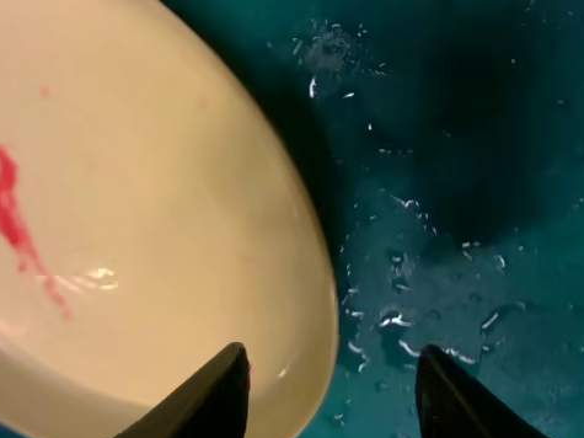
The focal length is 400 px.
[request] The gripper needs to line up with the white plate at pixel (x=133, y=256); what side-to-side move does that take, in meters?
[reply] 0.065 meters left, roughly.
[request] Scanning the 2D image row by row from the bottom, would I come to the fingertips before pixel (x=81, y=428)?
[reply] No.
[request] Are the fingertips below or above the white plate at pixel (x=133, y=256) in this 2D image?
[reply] In the 2D image, the fingertips are below the white plate at pixel (x=133, y=256).
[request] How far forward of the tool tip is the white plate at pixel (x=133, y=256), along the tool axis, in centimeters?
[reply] About 4.2 centimeters.
